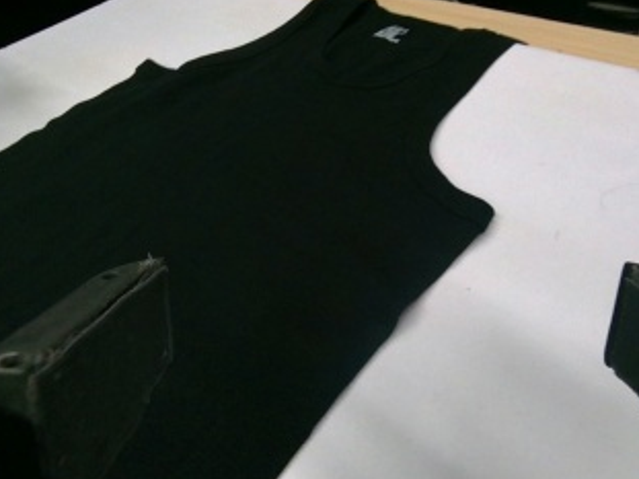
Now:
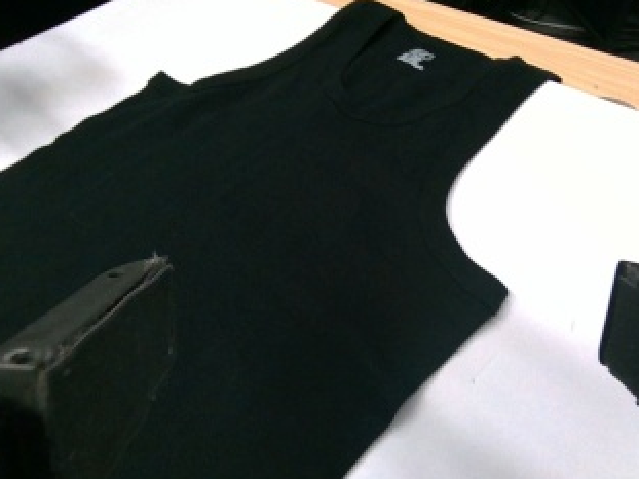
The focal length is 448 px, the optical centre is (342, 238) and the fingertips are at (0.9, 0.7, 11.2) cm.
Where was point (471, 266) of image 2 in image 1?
[459, 194]
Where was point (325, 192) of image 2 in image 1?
[315, 145]
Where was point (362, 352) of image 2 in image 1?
[362, 272]
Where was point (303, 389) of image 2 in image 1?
[307, 308]
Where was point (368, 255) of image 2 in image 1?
[360, 193]
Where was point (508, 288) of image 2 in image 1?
[495, 210]
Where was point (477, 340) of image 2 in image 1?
[471, 253]
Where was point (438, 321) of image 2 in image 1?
[432, 241]
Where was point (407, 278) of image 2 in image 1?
[399, 208]
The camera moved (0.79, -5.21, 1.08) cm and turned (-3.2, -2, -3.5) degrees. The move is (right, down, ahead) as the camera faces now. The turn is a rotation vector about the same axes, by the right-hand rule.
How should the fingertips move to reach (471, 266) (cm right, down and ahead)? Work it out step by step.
Match in image 1: (459, 194)
Lens distortion: small
With the camera's turn undone = (459, 194) rotated by (3.2, 2, 3.5) degrees = (480, 176)
Shift in y = 176 - 266 = -90 px
Pixels from centre = 176 - 238 = -62 px
Depth = (focal length * move down - pixels from centre * move ahead) / shift = (448 * (-5.21) - (-62) * 1.08) / (-90) = (-2334.08 - (-66.96)) / (-90) = -2267.12 / (-90) = 25.2 cm
Right of the camera = (x - centre x) * depth / focal length = (471 - 342) * 25.2 / 448 = 7.3 cm
Down from the camera = (y - centre y) * depth / focal length = (266 - 238) * 25.2 / 448 = 1.6 cm
Offset = (right, down, depth) - fingertips = (7.3, 1.6, 25.2) - (0.9, 0.7, 11.2) = (6.4, 0.9, 14.0) cm
If I closed now, would that point be between the fingertips? no
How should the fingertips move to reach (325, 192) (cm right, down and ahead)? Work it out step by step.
Match in image 1: (315, 145)
Lens distortion: small
With the camera's turn undone = (315, 145) rotated by (3.2, 2, 3.5) degrees = (337, 118)
Shift in y = 118 - 192 = -74 px
Pixels from centre = 118 - 238 = -120 px
Depth = (focal length * move down - pixels from centre * move ahead) / shift = (448 * (-5.21) - (-120) * 1.08) / (-74) = (-2334.08 - (-129.6)) / (-74) = -2204.48 / (-74) = 29.8 cm
Right of the camera = (x - centre x) * depth / focal length = (325 - 342) * 29.8 / 448 = -1.1 cm
Down from the camera = (y - centre y) * depth / focal length = (192 - 238) * 29.8 / 448 = -3.1 cm
Offset = (right, down, depth) - fingertips = (-1.1, -3.1, 29.8) - (0.9, 0.7, 11.2) = (-2.0, -3.8, 18.6) cm
If I closed now, would that point be between the fingertips? no
